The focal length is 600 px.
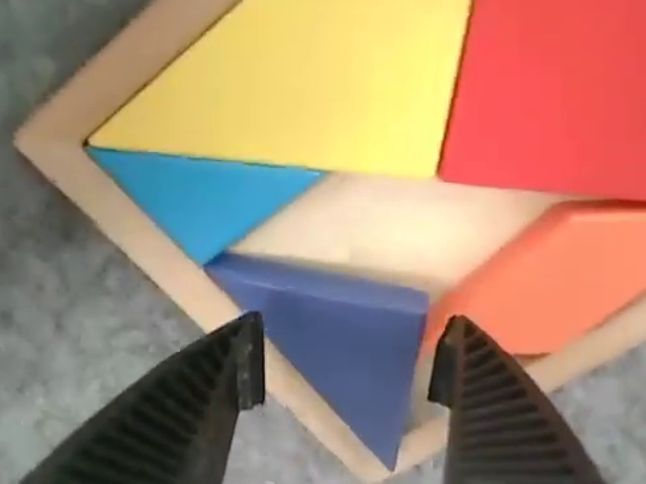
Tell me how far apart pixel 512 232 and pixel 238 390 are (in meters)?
0.074

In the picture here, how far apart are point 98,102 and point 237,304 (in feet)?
0.185

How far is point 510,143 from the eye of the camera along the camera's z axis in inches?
4.99

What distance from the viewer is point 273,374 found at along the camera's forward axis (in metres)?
0.158

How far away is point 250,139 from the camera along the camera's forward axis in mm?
124

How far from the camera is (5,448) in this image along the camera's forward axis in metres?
0.170

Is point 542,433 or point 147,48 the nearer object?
point 542,433

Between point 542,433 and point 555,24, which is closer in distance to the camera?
point 542,433

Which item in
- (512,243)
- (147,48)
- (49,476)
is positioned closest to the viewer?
(49,476)

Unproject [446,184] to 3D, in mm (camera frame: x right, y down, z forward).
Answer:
(28, -13, 138)

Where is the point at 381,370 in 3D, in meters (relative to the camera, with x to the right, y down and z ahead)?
(0.015, 0.032, 0.153)

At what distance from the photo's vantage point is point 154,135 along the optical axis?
0.122 metres

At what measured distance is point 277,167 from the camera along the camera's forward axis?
0.127 m

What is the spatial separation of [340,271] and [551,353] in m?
0.057

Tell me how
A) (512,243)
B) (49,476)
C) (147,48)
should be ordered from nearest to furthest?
(49,476) < (147,48) < (512,243)

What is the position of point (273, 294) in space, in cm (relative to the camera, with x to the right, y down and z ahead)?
(-1.2, 1.2, 14.1)

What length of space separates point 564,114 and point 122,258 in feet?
0.338

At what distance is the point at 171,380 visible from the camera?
0.103 m

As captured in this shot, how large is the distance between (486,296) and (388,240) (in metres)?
0.027

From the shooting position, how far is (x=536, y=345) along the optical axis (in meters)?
0.154

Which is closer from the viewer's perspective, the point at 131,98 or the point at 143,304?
the point at 131,98

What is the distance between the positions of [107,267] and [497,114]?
9.5 cm

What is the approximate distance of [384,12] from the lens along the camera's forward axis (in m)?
0.114
